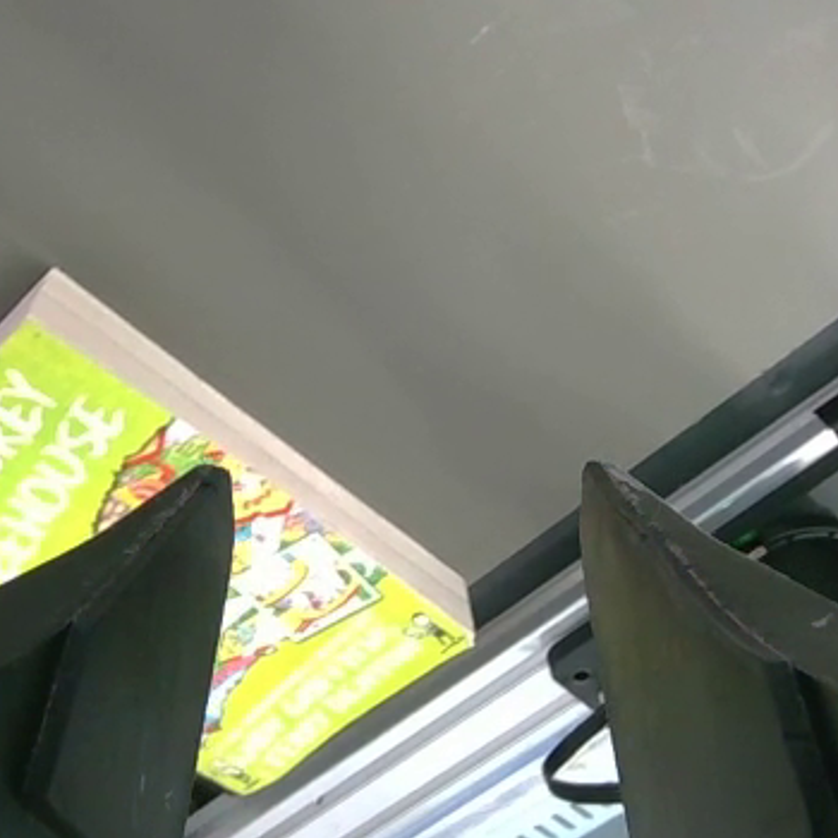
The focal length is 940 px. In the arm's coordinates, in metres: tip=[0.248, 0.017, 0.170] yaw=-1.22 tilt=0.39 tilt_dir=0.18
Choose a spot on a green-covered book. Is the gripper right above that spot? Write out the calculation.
Green-covered book: pixel (68, 417)
Where the gripper would land: (372, 192)
Gap right in the picture ≈ -0.096 m
Gap up in the picture ≈ -0.059 m
Picture right, in the arm's axes = (cos(yaw), sin(yaw)) = (cos(-1.22), sin(-1.22)) = (0.344, -0.939)
Picture up, in the arm's axes = (-sin(yaw), cos(yaw)) = (0.939, 0.344)
Move = gap right * picture right + gap up * picture up = -0.096 * (0.344, -0.939) + (-0.059) * (0.939, 0.344) = (-0.088, 0.070) m
Target = tip + move = (0.248, 0.017) + (-0.088, 0.070) = (0.160, 0.087) m
Length of the move = sqrt((-0.088)^2 + 0.070^2) = 0.112 m
Lined up (within 0.02 m)? 0.112 >= 0.02, so no
